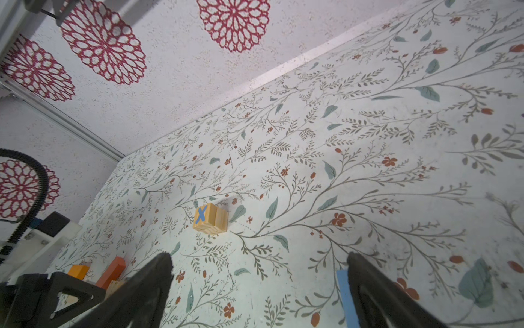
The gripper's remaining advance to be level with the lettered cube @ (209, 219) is 13.4 centimeters.
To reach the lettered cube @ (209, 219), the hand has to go left.
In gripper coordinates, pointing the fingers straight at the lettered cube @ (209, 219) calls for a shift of 6.8 centimeters to the left and 9.8 centimeters down.
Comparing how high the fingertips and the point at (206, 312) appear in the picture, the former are higher.
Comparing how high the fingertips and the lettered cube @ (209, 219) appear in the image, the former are lower.
